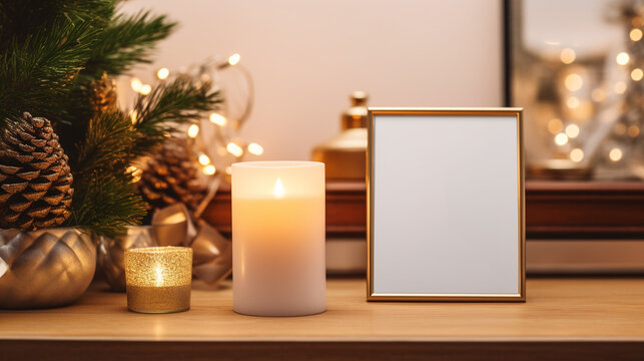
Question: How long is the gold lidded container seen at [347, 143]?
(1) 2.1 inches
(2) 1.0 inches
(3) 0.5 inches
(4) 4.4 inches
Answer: (4)

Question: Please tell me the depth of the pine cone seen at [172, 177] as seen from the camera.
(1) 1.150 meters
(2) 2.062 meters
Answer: (1)

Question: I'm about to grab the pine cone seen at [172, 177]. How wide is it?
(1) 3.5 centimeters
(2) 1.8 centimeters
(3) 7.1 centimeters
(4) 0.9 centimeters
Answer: (3)

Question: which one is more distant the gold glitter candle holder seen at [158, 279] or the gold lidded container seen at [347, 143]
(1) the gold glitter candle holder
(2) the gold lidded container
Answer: (2)

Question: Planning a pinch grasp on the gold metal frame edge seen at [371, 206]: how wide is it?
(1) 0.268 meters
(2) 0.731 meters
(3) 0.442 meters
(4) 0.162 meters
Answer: (4)

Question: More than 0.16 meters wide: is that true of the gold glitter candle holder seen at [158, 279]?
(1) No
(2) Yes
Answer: (1)

